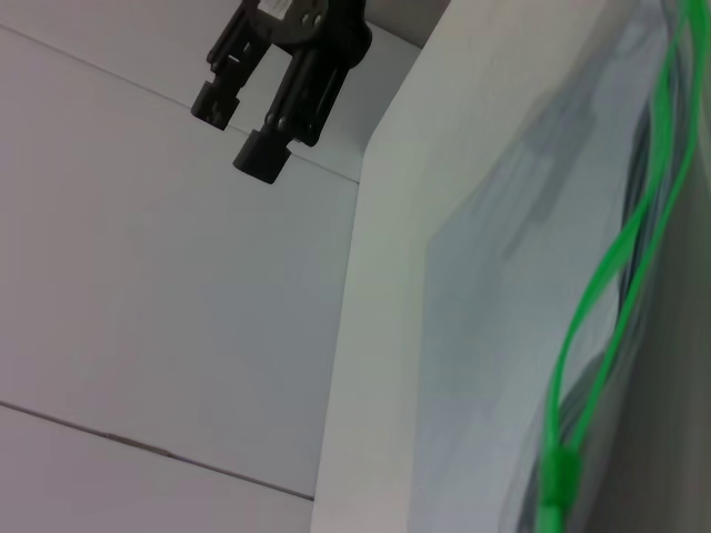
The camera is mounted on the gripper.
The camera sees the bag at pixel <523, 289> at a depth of 345 mm.
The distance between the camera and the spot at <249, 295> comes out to 649 mm.
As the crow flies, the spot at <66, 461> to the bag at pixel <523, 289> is 345 mm.
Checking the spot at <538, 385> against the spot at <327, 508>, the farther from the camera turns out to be the spot at <327, 508>.
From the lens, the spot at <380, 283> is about 599 mm away.
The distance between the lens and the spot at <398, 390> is 466 mm.
